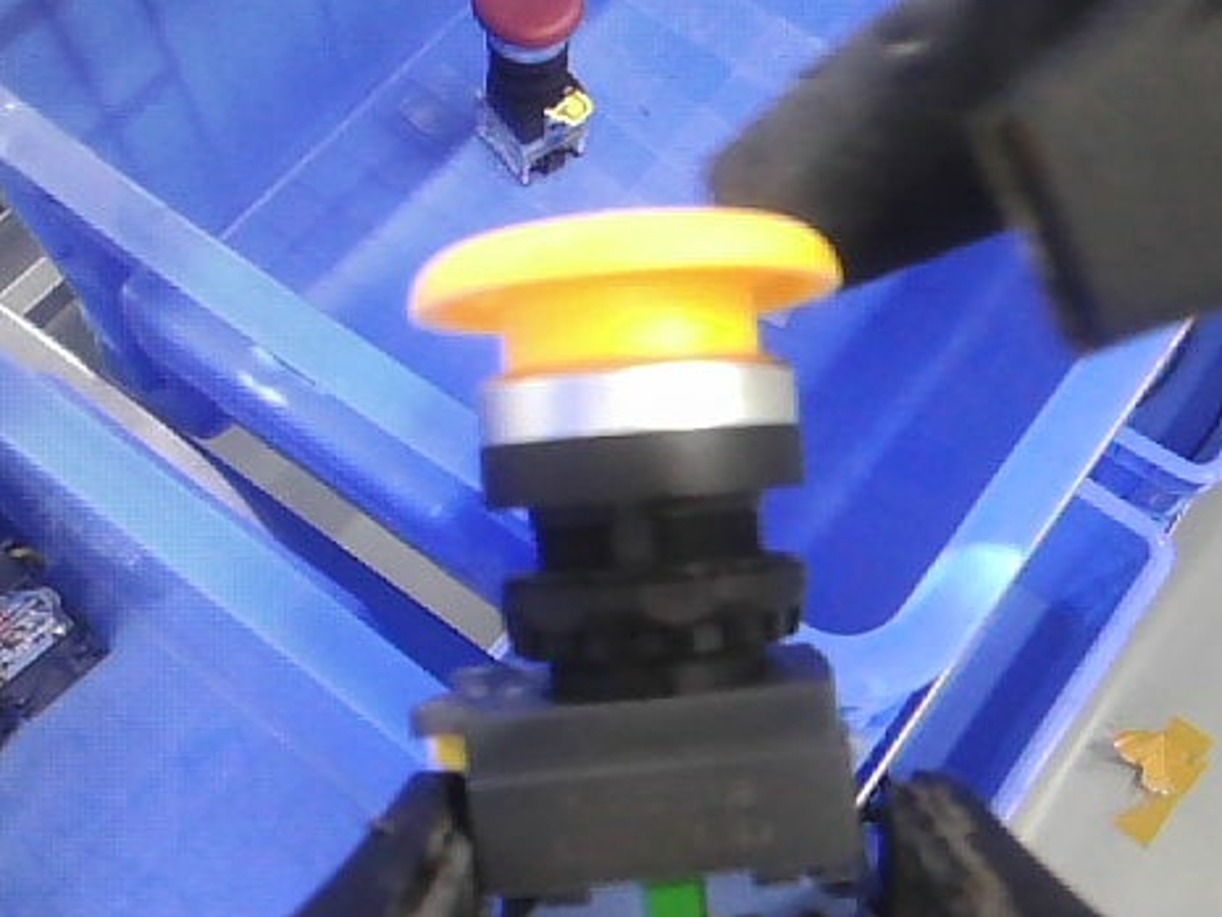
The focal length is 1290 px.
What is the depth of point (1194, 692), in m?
1.29
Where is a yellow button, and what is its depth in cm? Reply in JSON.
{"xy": [634, 495], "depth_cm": 11.2}
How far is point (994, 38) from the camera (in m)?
0.16
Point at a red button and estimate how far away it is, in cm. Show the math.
Pixel: (526, 61)
Edge pixels: (484, 90), (579, 84)
Apparent size = sqrt((579 - 484)^2 + (90 - 84)^2) = 95 px
Actual size: about 3.8 cm
Distance = focal length * actual size / apparent size = 1290 * 3.8 / 95 = 51.6 cm
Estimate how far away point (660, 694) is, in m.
0.11
